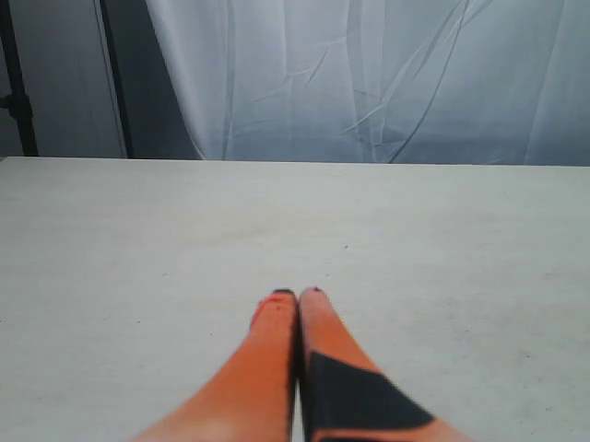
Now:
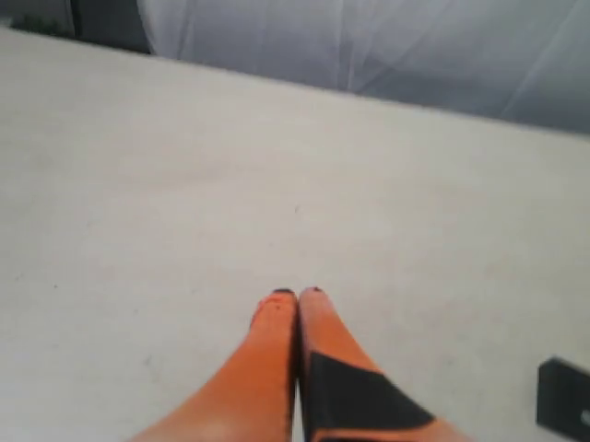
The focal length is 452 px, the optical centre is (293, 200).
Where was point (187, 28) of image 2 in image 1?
[228, 136]
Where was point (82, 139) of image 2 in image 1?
[151, 216]
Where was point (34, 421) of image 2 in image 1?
[127, 421]
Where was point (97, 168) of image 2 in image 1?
[165, 233]
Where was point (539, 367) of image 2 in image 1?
out of view
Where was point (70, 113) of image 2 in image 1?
[139, 201]
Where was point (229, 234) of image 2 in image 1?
[286, 265]
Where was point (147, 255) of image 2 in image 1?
[215, 287]
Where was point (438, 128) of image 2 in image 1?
[464, 172]
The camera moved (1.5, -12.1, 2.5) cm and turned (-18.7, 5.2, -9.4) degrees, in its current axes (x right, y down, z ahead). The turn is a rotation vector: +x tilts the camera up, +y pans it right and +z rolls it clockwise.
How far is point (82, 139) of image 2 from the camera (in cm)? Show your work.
Match in image 1: (151, 216)
Lens distortion: small
Without the rotation = (151, 216) rotated by (18.7, -5.2, 9.4) degrees = (107, 33)
Disparity in y = 33 - 139 = -106 px
Pixels from centre = 33 - 200 = -167 px
Depth = (focal length * move down - pixels from centre * move ahead) / disparity = (452 * (-12.1) - (-167) * 2.5) / (-106) = (-5469.2 - (-417.5)) / (-106) = -5051.7 / (-106) = 47.7 cm
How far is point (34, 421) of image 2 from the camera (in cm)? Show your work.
Match in image 1: (127, 421)
Lens distortion: small
Without the rotation = (127, 421) rotated by (18.7, -5.2, 9.4) degrees = (75, 233)
Disparity in y = 233 - 421 = -188 px
Pixels from centre = 233 - 200 = 33 px
Depth = (focal length * move down - pixels from centre * move ahead) / disparity = (452 * (-12.1) - 33 * 2.5) / (-188) = (-5469.2 - 82.5) / (-188) = -5551.7 / (-188) = 29.5 cm
